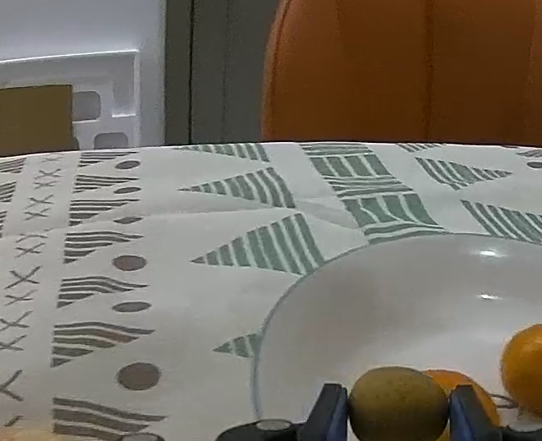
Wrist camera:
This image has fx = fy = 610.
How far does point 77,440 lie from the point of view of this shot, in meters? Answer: 0.23 m from the camera.
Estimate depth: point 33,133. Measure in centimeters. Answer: It's roughly 159 cm from the lens.
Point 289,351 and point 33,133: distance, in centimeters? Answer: 154 cm or so.
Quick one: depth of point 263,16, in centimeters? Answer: Close to 160 cm.
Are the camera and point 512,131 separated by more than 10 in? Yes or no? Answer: Yes
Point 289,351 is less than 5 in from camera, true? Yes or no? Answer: No
